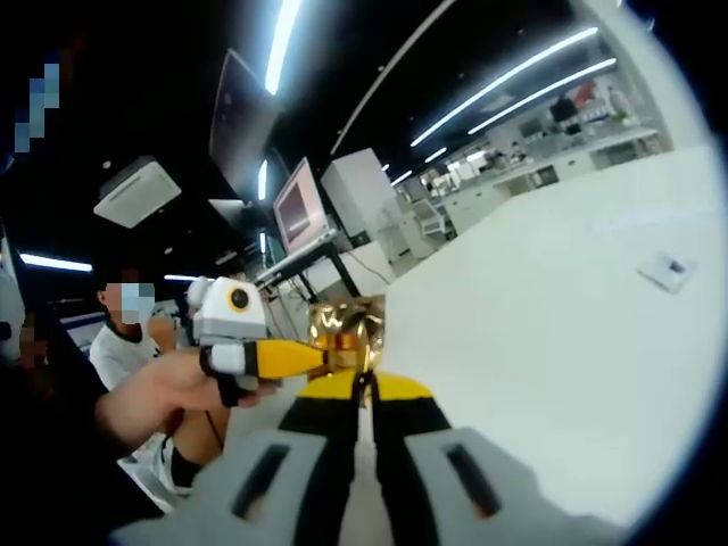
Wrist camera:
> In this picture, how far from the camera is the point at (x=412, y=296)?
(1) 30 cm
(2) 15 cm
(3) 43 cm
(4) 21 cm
3
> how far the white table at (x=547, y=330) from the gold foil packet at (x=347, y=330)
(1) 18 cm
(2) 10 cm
1
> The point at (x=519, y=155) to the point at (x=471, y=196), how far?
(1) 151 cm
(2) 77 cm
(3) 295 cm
3
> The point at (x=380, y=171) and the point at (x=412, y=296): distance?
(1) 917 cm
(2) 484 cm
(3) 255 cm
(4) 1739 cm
2
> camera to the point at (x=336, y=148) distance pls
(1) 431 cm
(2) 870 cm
1
